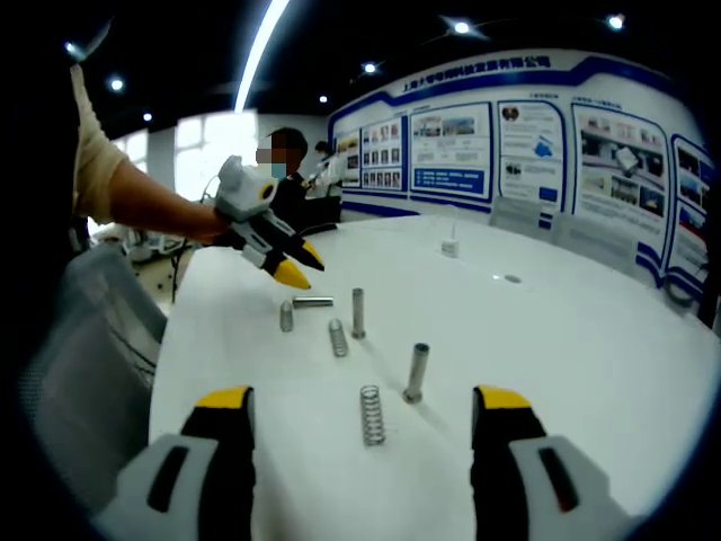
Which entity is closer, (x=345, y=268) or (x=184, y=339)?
(x=184, y=339)

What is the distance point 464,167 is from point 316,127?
358.5cm

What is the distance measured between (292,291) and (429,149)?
2721mm

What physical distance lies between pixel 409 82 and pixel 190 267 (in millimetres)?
3288

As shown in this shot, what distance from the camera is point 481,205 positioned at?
6.909 ft

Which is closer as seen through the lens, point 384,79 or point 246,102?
point 384,79

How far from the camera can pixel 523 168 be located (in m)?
1.581

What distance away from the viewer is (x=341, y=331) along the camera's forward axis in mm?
260

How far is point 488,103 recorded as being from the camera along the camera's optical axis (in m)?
1.593

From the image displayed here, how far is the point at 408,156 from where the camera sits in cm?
275.3

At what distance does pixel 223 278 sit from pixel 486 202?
2.330 m

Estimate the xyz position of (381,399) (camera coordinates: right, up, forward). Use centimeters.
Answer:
(1.4, -10.3, 18.2)

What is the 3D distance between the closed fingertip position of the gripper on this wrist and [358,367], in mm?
97

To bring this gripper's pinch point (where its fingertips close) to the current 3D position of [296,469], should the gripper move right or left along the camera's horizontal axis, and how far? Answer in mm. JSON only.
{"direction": "left", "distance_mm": 50}

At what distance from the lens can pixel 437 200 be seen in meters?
2.576

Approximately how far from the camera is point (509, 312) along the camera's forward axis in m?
0.302

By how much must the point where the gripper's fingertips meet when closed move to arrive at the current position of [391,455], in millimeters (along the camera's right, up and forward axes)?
(15, -63, 6)

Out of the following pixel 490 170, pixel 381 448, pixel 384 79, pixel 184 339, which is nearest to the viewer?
pixel 381 448

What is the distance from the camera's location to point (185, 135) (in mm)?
2795

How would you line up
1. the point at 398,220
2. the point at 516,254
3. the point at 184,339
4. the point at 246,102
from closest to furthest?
the point at 184,339
the point at 516,254
the point at 398,220
the point at 246,102

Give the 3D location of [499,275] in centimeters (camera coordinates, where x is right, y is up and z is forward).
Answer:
(27.9, 0.6, 43.4)

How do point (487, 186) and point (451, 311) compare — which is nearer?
point (451, 311)

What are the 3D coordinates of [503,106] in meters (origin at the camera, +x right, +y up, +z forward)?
(1.289, 1.599, 1.483)

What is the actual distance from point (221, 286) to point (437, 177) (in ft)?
8.669

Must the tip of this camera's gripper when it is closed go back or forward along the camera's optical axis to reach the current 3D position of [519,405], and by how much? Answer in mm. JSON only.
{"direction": "back", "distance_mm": 48}

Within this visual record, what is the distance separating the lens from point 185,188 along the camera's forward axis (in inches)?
125.71

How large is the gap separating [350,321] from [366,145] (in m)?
3.815
